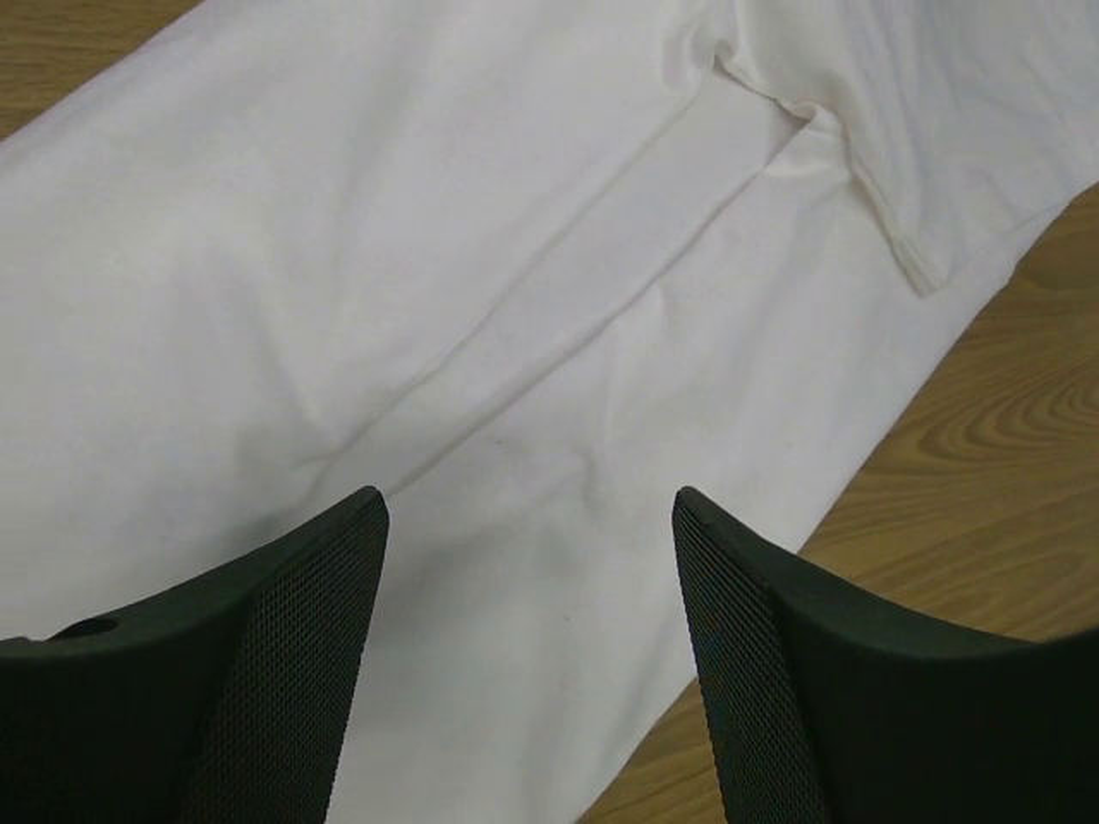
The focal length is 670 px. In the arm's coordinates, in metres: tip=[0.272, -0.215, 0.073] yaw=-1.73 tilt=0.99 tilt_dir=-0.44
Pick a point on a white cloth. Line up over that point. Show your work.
White cloth: at (490, 261)
Going straight down, the gripper lands at: (456, 493)
Offset right in the image ≈ 0.010 m
Offset up in the image ≈ 0.072 m
Image right, in the arm's axes = (cos(yaw), sin(yaw)) = (cos(-1.73), sin(-1.73)) = (-0.159, -0.987)
Image up, in the arm's axes = (-sin(yaw), cos(yaw)) = (0.987, -0.159)
Move = offset right × image right + offset up × image up = 0.010 × (-0.159, -0.987) + 0.072 × (0.987, -0.159) = (0.069, -0.021) m
Goal = tip + move = (0.272, -0.215) + (0.069, -0.021) = (0.341, -0.236) m
Length of the move = √(0.069² + (-0.021)²) = 0.072 m
Already lined up (within 0.02 m)? 0.072 ≥ 0.02, so no
